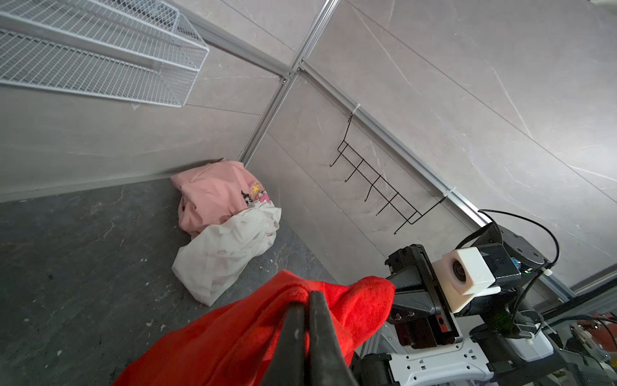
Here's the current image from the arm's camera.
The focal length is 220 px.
**Question:** need distance the surface at column 342, row 202 to the surface at column 100, row 64
A. 317.1 centimeters
B. 674.1 centimeters
C. 70.2 centimeters
D. 149.1 centimeters
**Answer:** C. 70.2 centimeters

**Question:** What is the depth value of the surface at column 220, row 83?
A. 97.6 centimeters
B. 61.9 centimeters
C. 153.8 centimeters
**Answer:** B. 61.9 centimeters

**Question:** Determine whether the surface at column 181, row 55 or the surface at column 319, row 223 is closer to the camera.
A. the surface at column 181, row 55
B. the surface at column 319, row 223
**Answer:** A. the surface at column 181, row 55

